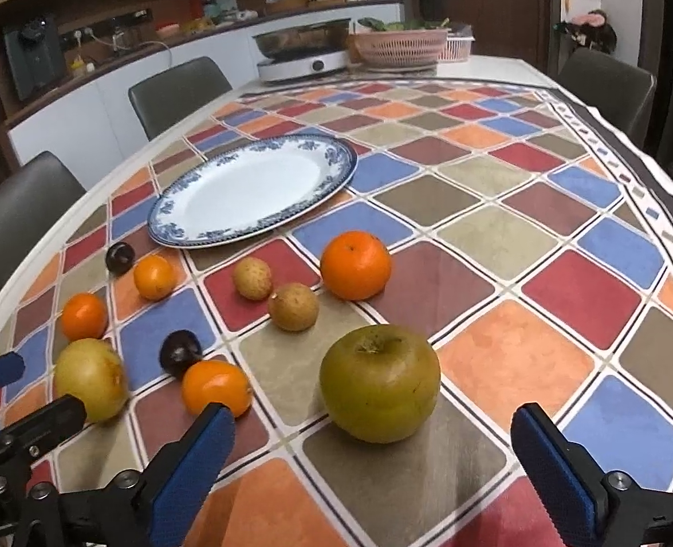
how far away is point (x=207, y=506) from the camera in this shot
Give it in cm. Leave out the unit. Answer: 12.8
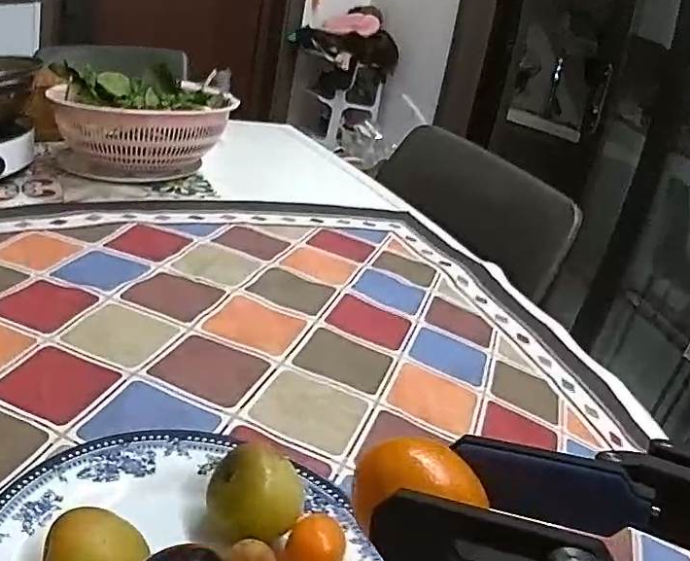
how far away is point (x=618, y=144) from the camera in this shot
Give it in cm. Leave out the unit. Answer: 151.4
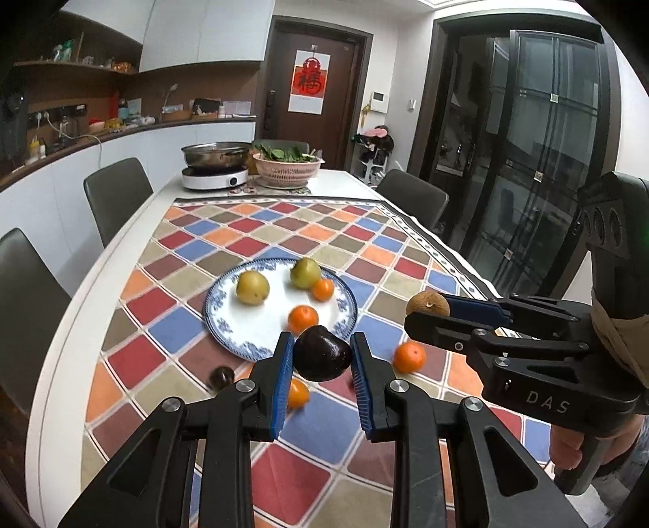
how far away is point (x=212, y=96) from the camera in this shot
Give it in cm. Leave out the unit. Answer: 154.5
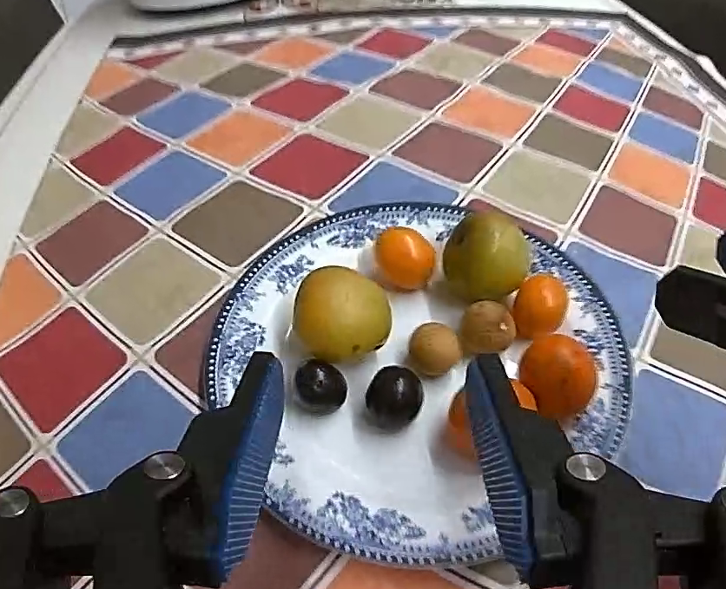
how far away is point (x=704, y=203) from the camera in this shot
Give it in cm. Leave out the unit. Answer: 36.0
